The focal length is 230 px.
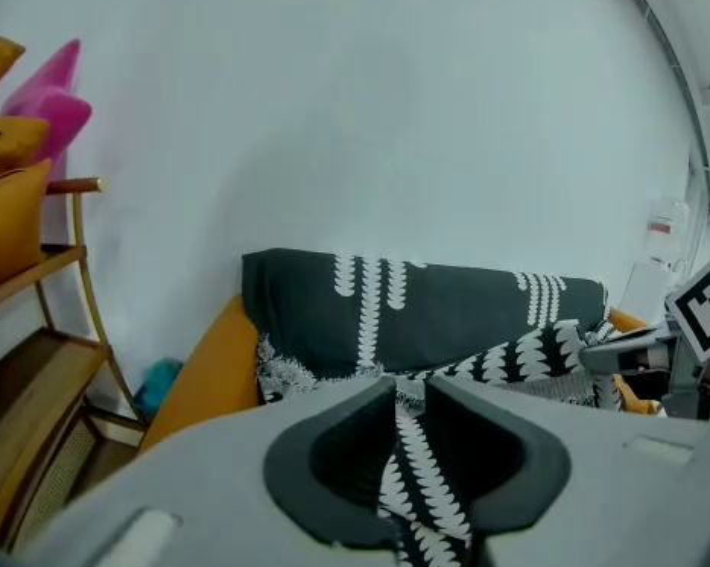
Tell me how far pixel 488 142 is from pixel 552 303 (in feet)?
2.133

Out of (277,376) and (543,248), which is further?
(543,248)

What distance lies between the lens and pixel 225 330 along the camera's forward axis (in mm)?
431

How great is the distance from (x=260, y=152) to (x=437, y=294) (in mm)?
561

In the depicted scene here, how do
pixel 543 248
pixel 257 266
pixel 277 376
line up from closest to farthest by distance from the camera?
1. pixel 277 376
2. pixel 257 266
3. pixel 543 248

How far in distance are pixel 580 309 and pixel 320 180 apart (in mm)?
1157

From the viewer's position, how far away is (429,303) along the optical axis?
0.589m

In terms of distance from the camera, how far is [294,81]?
425mm

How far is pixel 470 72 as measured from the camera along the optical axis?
0.438 m

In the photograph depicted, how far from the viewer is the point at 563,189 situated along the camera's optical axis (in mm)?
601

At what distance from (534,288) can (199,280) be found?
103.6 centimetres

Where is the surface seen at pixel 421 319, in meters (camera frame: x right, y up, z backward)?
(0.175, -0.099, -0.590)

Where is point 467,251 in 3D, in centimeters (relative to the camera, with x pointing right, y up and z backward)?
(33.9, 9.7, -63.6)

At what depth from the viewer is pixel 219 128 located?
0.445 m

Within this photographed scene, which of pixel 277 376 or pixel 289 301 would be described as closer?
pixel 277 376

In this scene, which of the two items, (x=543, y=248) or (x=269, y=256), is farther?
(x=543, y=248)

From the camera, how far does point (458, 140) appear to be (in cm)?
51.4

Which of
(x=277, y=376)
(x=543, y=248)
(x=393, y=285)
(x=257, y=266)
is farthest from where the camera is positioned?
(x=543, y=248)

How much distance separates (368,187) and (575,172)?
2.765 ft

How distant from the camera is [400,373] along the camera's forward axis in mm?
600

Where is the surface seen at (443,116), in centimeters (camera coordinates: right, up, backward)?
(21.4, 44.4, -48.6)

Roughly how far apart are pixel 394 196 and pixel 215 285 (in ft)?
1.674

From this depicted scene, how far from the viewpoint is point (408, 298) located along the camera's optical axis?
0.577 metres
